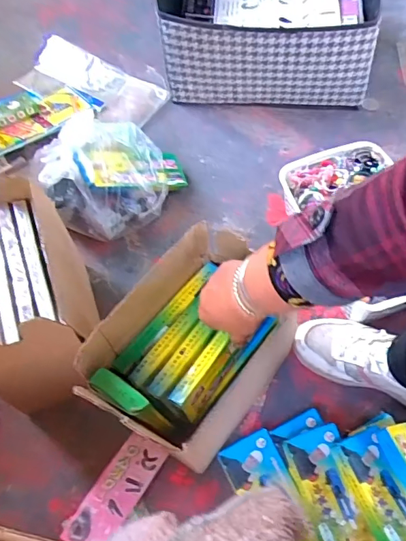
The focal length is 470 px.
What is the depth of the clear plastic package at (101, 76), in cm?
102.4
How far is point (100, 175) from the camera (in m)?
0.731
